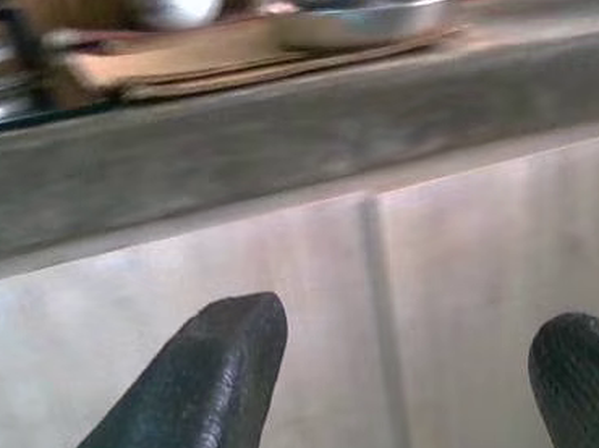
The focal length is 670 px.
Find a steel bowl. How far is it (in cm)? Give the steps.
Position in the image: (426, 10)
Opposite edges: (278, 40), (457, 4)
Apparent size = sqrt((457 - 278)^2 + (40 - 4)^2) = 183 px
Actual size: about 14.6 cm
Distance = focal length * actual size / apparent size = 670 * 14.6 / 183 = 53.5 cm
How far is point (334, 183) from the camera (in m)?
0.51
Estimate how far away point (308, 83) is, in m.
0.48
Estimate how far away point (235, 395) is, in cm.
7.2
